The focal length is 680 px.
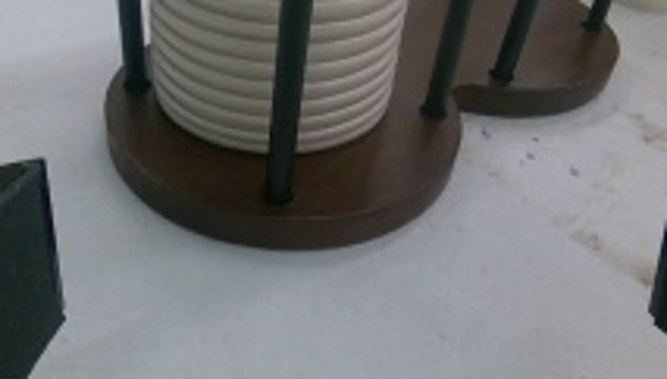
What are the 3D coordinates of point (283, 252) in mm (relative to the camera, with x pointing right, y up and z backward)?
(-13, -16, -174)

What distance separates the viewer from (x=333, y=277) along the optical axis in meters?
0.170

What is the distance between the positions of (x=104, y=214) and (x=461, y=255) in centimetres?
9.5

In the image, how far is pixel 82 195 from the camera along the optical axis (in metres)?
0.181

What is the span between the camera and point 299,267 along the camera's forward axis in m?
0.171

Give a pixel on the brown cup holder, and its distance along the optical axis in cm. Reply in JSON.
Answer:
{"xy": [289, 176], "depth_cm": 16.6}

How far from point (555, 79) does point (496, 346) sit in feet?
0.380

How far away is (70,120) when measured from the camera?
20.7cm

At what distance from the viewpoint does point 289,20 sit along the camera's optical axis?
0.452ft

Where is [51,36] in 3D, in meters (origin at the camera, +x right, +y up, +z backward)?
(-0.104, 0.057, -0.244)

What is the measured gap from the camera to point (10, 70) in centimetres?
22.4

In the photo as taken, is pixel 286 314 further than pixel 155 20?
No

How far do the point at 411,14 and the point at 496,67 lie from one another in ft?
0.160

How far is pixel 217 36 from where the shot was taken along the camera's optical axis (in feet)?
0.545

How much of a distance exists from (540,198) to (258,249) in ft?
0.284

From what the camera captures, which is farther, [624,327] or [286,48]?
[624,327]

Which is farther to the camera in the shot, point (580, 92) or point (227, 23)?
point (580, 92)

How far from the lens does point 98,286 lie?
15.8cm
